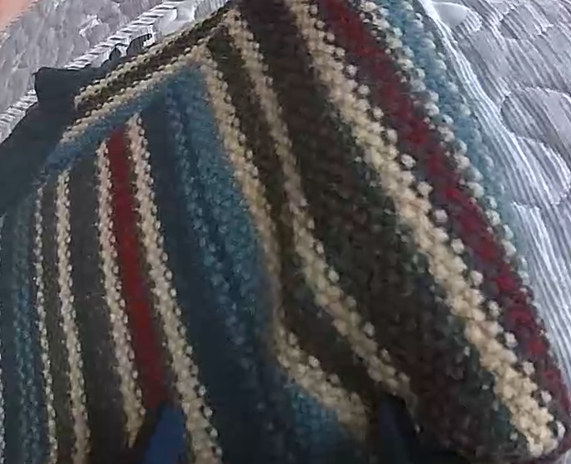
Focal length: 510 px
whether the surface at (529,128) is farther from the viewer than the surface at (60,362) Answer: no
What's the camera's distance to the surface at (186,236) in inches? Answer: 6.6 inches
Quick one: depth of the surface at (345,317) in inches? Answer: 4.7 inches
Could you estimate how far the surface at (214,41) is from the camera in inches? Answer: 7.5 inches
